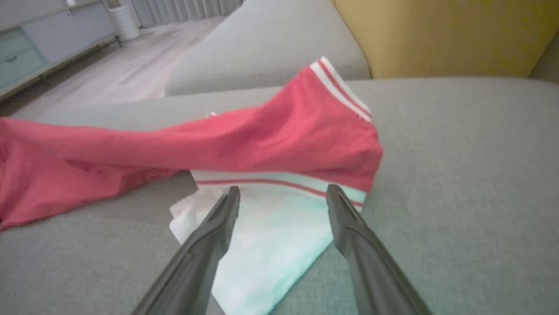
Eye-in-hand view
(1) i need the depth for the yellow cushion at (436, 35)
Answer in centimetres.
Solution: 38.8 centimetres
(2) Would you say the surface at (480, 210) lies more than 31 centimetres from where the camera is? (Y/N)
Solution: N
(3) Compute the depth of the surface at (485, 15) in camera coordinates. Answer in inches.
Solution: 13.8 inches
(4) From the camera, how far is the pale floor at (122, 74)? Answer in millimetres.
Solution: 1773 millimetres
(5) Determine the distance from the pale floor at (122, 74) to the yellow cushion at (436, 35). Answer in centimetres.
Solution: 221.5 centimetres
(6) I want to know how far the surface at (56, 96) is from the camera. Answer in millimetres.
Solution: 1609 millimetres
